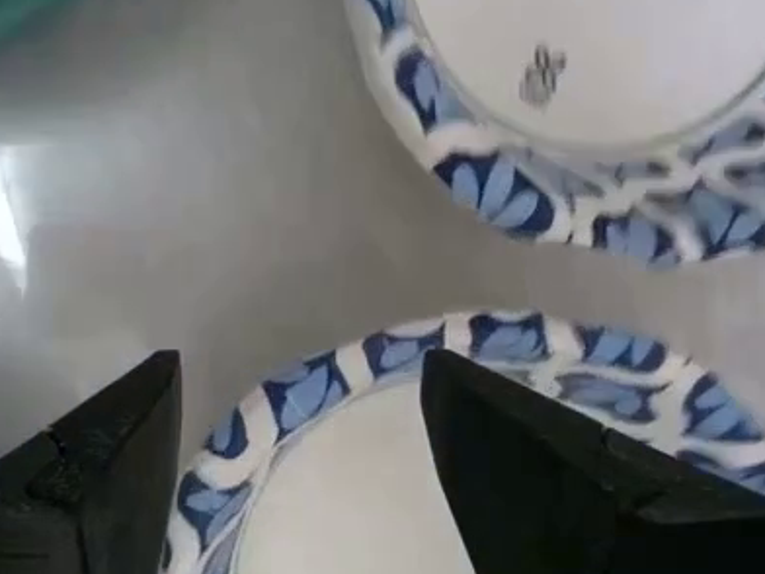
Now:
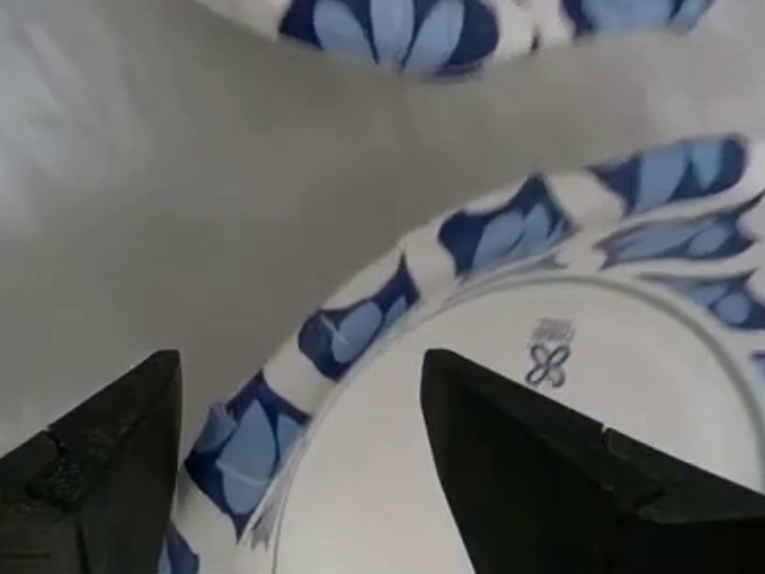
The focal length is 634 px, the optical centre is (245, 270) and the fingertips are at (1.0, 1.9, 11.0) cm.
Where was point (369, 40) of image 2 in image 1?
[479, 196]
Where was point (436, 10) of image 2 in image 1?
[522, 195]
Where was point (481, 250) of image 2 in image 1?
[489, 341]
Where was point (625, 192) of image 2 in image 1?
[586, 346]
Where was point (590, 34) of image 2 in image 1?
[603, 247]
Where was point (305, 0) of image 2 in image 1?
[454, 160]
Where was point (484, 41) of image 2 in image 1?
[541, 225]
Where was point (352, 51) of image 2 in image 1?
[467, 198]
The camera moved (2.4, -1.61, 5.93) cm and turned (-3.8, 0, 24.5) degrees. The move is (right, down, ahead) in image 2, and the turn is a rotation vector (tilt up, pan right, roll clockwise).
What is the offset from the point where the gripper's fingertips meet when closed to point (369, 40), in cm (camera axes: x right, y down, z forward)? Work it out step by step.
In image 1: (479, 196)
Lens distortion: small
Corrected for the turn = (479, 196) rotated by (3.8, 0, -24.5) degrees = (421, 62)
Disparity in x = 421 - 369 = 52 px
Pixels from centre = 421 - 245 = 176 px
Depth = (focal length * move right - pixels from centre * move ahead) / disparity = (634 * 2.4 - 176 * 5.93) / 52 = (1521.6 - 1043.68) / 52 = 477.92 / 52 = 9.2 cm
Right of the camera = (x - centre x) * depth / focal length = (369 - 245) * 9.2 / 634 = 1.8 cm
Down from the camera = (y - centre y) * depth / focal length = (40 - 270) * 9.2 / 634 = -3.3 cm
Offset = (right, down, depth) - fingertips = (1.8, -3.3, 9.2) - (1.0, 1.9, 11.0) = (0.8, -5.2, -1.8) cm
Would the fingertips close on that exact spot? no
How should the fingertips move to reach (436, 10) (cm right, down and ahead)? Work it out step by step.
In image 1: (522, 195)
Lens distortion: small
Corrected for the turn = (522, 195) rotated by (3.8, 0, -24.5) degrees = (461, 43)
Disparity in y = 43 - 10 = 33 px
Pixels from centre = 43 - 270 = -227 px
Depth = (focal length * move down - pixels from centre * move ahead) / disparity = (634 * (-1.61) - (-227) * 5.93) / 33 = (-1020.74 - (-1346.11)) / 33 = 325.37 / 33 = 9.9 cm
Right of the camera = (x - centre x) * depth / focal length = (436 - 245) * 9.9 / 634 = 3.0 cm
Down from the camera = (y - centre y) * depth / focal length = (10 - 270) * 9.9 / 634 = -4.1 cm
Offset = (right, down, depth) - fingertips = (3.0, -4.1, 9.9) - (1.0, 1.9, 11.0) = (2.0, -6.0, -1.1) cm
Would the fingertips close on that exact spot? no
